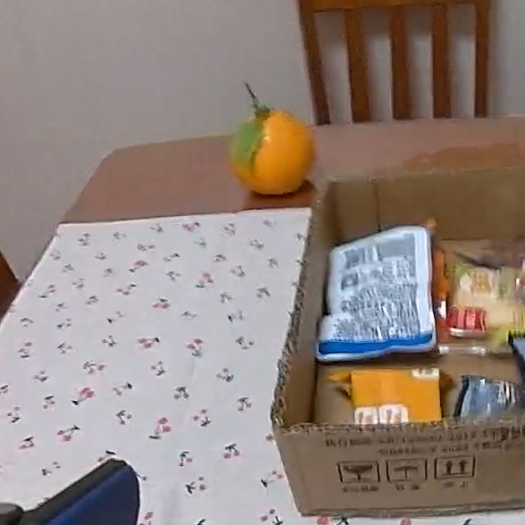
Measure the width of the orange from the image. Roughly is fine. Close to 8 cm.
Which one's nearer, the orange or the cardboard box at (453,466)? The nearer one is the cardboard box.
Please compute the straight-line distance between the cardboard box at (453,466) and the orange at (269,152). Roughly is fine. Best guess: 38 cm.
